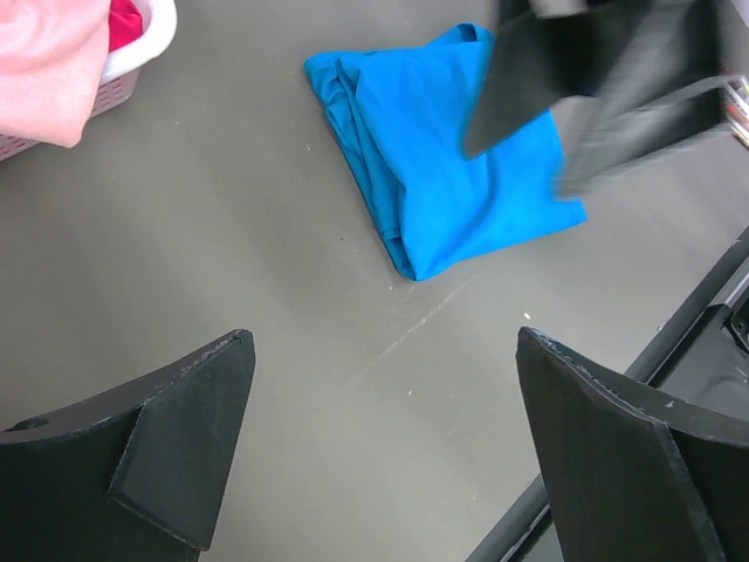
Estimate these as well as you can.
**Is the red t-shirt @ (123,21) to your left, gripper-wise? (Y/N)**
Y

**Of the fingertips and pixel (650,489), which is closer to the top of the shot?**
the fingertips

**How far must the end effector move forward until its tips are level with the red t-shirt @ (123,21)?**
22.1cm

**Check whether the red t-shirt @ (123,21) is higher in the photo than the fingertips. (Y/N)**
Y

